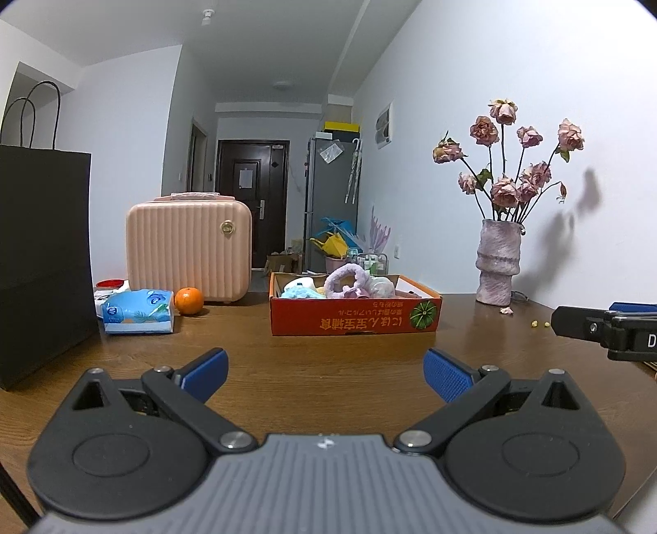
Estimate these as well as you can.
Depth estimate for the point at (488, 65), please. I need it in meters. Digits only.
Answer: 0.96
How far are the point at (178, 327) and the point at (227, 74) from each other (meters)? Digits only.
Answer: 3.80
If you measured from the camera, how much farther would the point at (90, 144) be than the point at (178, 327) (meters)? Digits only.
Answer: 1.71
